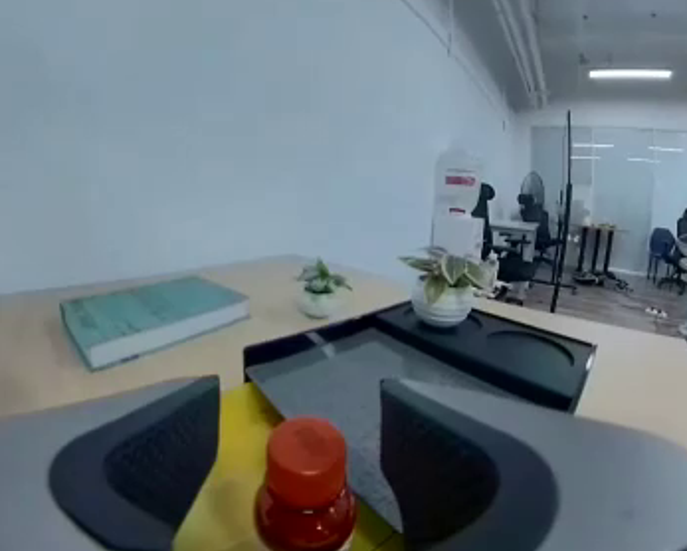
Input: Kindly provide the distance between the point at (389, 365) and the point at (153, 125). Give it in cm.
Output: 75.0cm
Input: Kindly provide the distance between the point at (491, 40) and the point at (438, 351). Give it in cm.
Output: 482.9cm
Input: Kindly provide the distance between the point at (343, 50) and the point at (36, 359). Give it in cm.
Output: 142.2cm
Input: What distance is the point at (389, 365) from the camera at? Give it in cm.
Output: 25.5cm
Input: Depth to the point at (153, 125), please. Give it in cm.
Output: 58.8cm
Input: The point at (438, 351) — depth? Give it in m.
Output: 0.262m
